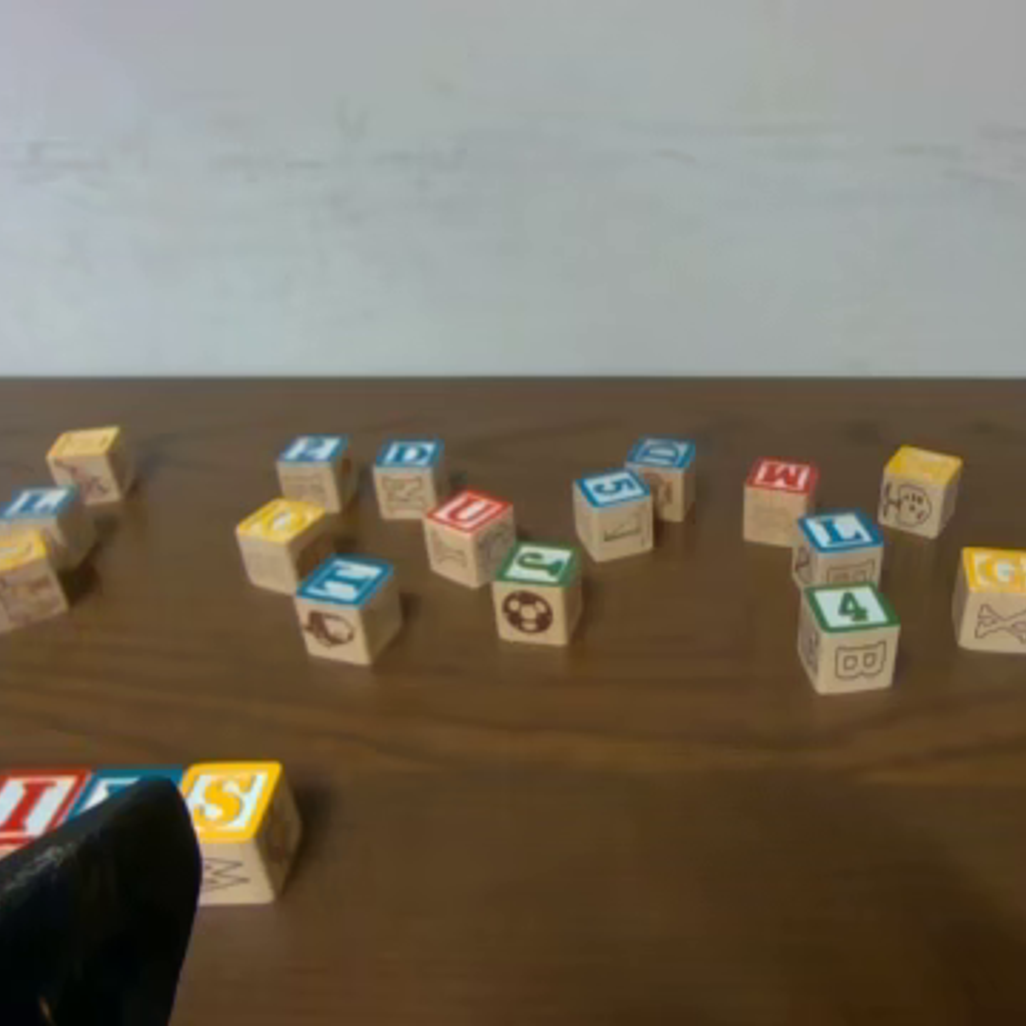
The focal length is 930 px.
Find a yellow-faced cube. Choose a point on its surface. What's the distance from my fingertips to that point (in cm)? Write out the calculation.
Where the fingertips would meet: at (638, 848), depth ≈ 9.5 cm
Yellow-faced cube: at (12, 579), depth ≈ 39.2 cm
Ahead = object depth − fingertip depth = 39.2 − 9.5 = 29.7 cm
Right of the fingertips ≈ -26.8 cm
Down from the fingertips ≈ -0.4 cm
Total distance = √(ahead² + right² + down²) = √(29.7² + (-26.8)² + (-0.4)²) = 40.0 cm
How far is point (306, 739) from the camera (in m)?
0.34
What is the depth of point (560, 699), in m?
0.36
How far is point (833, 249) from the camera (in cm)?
57.9
